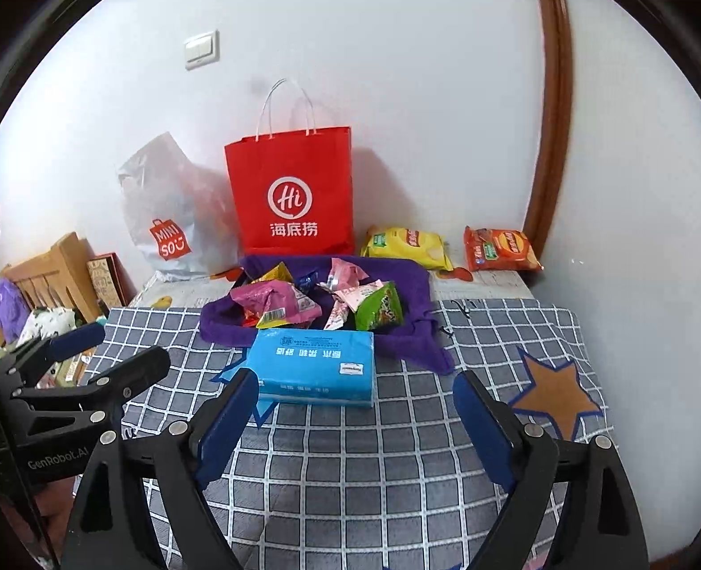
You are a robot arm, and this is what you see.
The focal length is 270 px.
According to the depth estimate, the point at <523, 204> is 59.1 centimetres from the camera.
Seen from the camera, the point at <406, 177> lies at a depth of 57.5 centimetres.
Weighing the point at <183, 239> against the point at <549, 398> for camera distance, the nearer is the point at <549, 398>.
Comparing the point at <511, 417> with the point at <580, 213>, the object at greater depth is the point at <580, 213>.
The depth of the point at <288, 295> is 38.1 centimetres.
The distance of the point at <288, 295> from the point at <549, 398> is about 41.0 centimetres.
